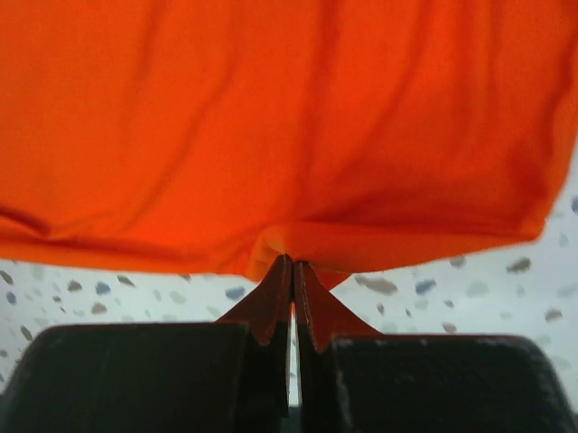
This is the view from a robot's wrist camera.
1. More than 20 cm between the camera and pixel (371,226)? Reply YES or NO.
YES
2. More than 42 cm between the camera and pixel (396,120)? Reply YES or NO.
NO
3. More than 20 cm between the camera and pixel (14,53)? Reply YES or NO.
YES
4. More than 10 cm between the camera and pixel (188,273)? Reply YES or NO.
YES
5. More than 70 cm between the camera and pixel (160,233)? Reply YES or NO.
NO
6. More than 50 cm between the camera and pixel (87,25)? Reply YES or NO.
NO
